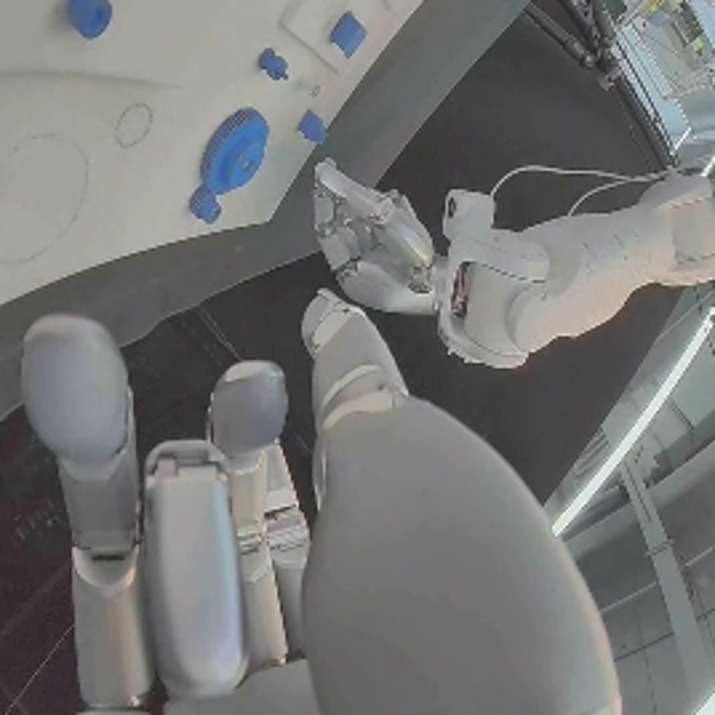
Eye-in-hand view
Q: which one closer to camera, pixel (660,572) or pixel (60,553)?
A: pixel (60,553)
Q: Find the depth of pixel (534,409). In cm, please. No need to be exact.
A: 113 centimeters
Q: How far away does pixel (278,94) sit from the point where this was shot (cm)? No need to be exact.
A: 27 centimeters
Q: What is the distance between the camera and pixel (233,142) (cm)? No need to be exact.
A: 24 centimeters
